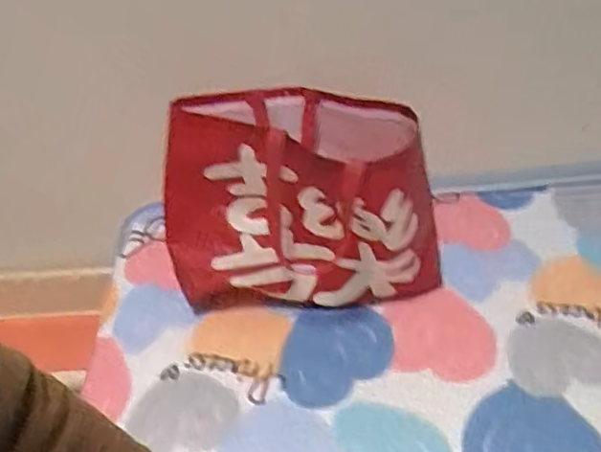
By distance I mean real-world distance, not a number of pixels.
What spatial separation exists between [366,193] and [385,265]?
128mm

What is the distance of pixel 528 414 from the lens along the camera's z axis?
815 millimetres

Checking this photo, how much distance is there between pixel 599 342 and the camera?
886 mm

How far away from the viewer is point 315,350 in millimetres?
916

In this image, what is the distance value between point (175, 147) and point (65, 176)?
0.711ft

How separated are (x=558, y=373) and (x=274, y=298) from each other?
406 millimetres

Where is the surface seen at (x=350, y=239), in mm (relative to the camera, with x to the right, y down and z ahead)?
(70, 19, 891)

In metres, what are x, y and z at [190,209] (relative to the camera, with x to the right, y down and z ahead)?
(-0.160, -0.024, 0.928)

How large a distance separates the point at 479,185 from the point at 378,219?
1.360 ft

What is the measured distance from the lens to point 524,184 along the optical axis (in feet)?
3.79

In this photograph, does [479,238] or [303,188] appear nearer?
[303,188]

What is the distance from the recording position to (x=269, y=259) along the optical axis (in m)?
0.93

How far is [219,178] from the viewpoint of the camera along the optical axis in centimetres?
90.7

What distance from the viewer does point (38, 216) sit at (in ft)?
3.51

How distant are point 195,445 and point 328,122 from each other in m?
0.53

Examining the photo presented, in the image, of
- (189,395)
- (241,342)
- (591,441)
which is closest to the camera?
(591,441)

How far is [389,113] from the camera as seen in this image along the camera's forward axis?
3.030 ft

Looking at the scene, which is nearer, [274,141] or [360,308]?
[274,141]

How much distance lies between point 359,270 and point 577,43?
40.5cm

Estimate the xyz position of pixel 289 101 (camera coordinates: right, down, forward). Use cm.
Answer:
(-1.8, -20.5, 104.6)

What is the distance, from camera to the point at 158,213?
1120 millimetres

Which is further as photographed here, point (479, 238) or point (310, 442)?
point (479, 238)

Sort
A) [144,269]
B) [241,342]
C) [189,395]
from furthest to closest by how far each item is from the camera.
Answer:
[144,269]
[241,342]
[189,395]
